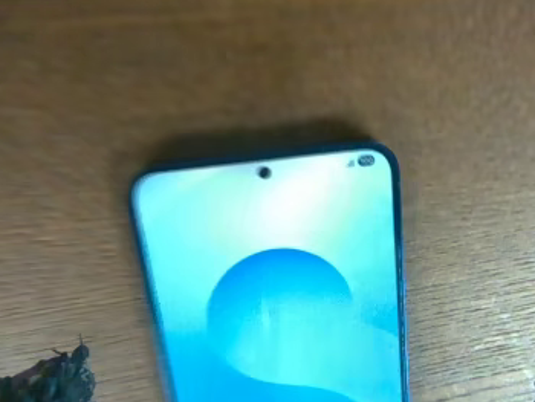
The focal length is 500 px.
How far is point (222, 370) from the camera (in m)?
0.150
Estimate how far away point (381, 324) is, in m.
0.153
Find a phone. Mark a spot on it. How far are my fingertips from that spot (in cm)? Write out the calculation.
Where the fingertips would meet: pixel (320, 389), depth ≈ 9.5 cm
Phone: pixel (271, 230), depth ≈ 13.9 cm
Ahead = object depth - fingertip depth = 13.9 - 9.5 = 4.4 cm
Right of the fingertips ≈ -1.4 cm
Down from the fingertips ≈ -2.9 cm
Total distance = sqrt(ahead^2 + right^2 + down^2) = sqrt(4.4^2 + (-1.4)^2 + (-2.9)^2) = 5.5 cm
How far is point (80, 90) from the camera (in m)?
0.133
